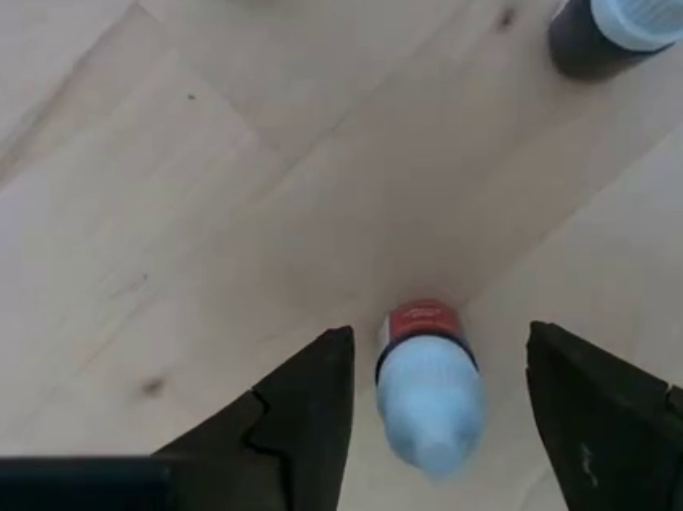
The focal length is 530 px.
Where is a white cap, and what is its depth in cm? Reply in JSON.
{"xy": [428, 385], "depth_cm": 7.8}
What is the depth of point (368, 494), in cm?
11.2
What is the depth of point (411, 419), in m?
0.075
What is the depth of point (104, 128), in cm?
10.1
